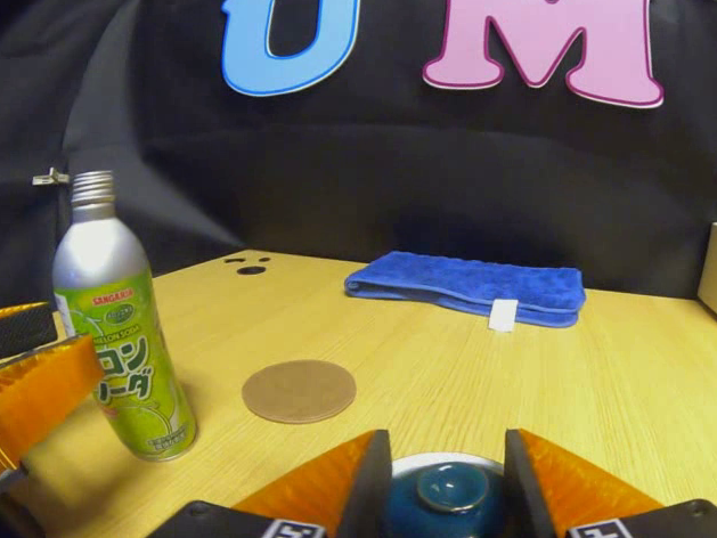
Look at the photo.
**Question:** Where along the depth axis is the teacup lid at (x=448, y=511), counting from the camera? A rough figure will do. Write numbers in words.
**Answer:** nine centimetres

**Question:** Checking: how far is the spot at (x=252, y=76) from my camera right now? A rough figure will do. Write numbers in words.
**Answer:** fifty-nine centimetres

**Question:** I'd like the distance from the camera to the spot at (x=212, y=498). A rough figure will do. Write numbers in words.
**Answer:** seventeen centimetres

